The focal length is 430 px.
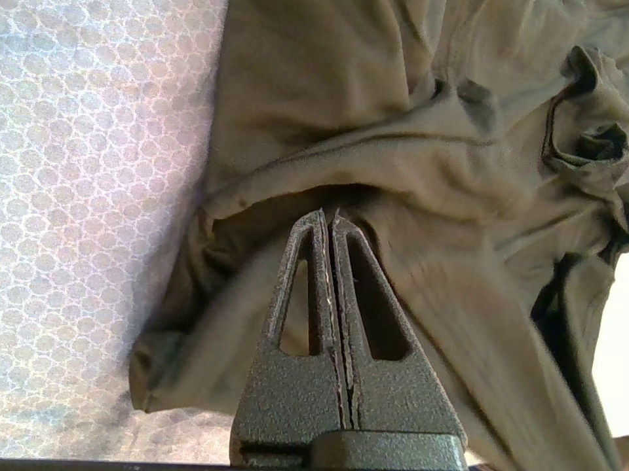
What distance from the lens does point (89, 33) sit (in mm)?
150

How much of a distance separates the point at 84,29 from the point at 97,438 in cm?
17.4

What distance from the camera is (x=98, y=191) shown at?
0.530ft

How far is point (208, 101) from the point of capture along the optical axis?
0.182 m

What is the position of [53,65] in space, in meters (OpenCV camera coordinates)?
(-0.092, -0.060, 0.145)

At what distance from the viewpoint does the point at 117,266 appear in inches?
6.82

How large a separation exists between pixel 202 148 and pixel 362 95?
73 millimetres

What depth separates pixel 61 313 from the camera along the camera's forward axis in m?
0.163

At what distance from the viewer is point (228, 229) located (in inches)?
7.39

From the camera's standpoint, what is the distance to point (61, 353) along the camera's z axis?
167 millimetres

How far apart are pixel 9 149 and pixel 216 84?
8.3cm

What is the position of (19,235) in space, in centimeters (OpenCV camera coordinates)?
(-10.8, 0.0, 14.8)

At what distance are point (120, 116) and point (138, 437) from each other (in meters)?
0.151

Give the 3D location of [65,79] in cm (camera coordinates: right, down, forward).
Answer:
(-9.0, -5.6, 14.7)

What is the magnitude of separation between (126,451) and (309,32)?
0.210m

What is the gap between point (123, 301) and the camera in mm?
179

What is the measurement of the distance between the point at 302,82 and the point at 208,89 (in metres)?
0.041

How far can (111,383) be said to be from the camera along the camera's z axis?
184 millimetres
